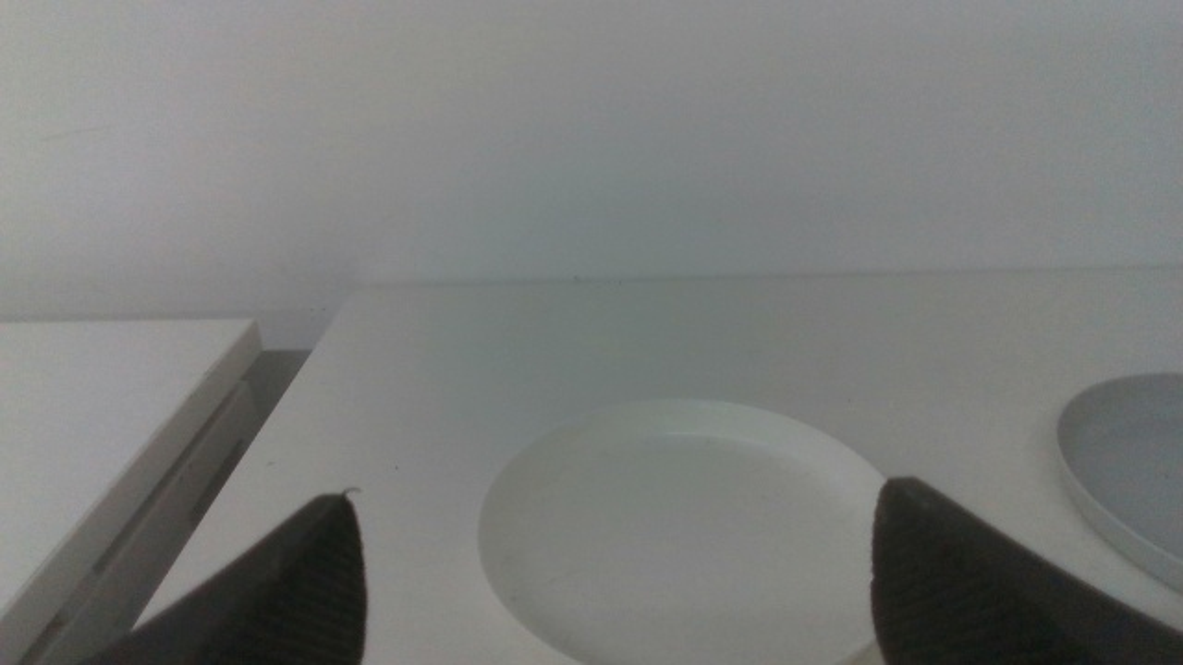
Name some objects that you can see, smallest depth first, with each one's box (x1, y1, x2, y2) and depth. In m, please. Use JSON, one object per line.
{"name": "white plate", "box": [479, 401, 884, 665], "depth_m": 0.375}
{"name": "gray plate", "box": [1057, 373, 1183, 591], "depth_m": 0.428}
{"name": "white drawer cabinet", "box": [0, 320, 261, 665], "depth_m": 0.465}

